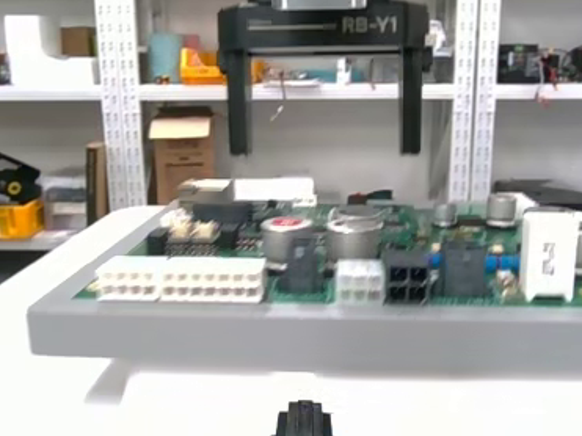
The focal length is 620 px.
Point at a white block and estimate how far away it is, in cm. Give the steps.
Pixel: (549, 247)
Opposite edges: (547, 296), (551, 210)
Apparent size = sqrt((551 - 547)^2 + (296 - 210)^2) = 86 px
Actual size ≈ 2.7 cm
Depth = focal length * actual size / apparent size = 620 * 2.7 / 86 = 19.5 cm
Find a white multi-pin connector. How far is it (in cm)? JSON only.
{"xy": [363, 284], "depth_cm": 19.2}
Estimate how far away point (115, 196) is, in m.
2.545
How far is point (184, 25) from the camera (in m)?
2.837
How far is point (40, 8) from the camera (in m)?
2.808
